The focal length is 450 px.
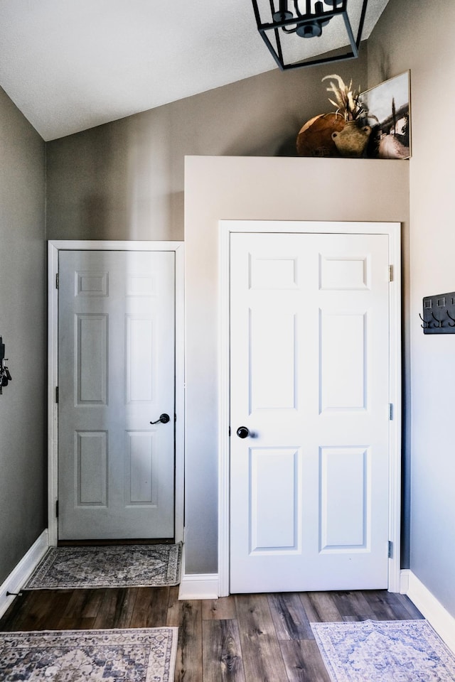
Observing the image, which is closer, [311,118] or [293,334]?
[293,334]

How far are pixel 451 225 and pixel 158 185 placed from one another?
178cm

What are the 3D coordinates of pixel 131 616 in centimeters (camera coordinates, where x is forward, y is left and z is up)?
(225, 48, -136)

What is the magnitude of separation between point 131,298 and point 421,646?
2415 millimetres

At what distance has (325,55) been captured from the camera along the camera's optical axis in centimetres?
301

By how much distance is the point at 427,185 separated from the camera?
228 centimetres

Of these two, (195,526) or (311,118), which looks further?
(311,118)

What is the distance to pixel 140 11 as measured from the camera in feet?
6.91

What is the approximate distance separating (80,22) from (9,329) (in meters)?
1.52

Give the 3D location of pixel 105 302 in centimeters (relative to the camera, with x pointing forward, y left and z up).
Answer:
(298, 80, 25)

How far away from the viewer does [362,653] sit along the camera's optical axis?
1993mm

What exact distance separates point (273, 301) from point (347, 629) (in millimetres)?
1624

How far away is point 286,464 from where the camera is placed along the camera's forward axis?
7.95ft

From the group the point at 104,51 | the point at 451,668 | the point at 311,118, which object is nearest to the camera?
the point at 451,668

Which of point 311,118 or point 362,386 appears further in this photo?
point 311,118

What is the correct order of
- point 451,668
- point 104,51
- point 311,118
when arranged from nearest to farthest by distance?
point 451,668 < point 104,51 < point 311,118

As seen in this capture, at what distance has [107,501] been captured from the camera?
300 centimetres

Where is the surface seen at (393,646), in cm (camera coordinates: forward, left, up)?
(204, -74, -137)

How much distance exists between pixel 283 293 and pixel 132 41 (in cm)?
148

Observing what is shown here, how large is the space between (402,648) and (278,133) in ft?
9.51

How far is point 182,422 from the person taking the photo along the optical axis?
9.90 feet

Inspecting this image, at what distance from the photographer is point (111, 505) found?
301 cm

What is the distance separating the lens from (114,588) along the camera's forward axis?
2500mm
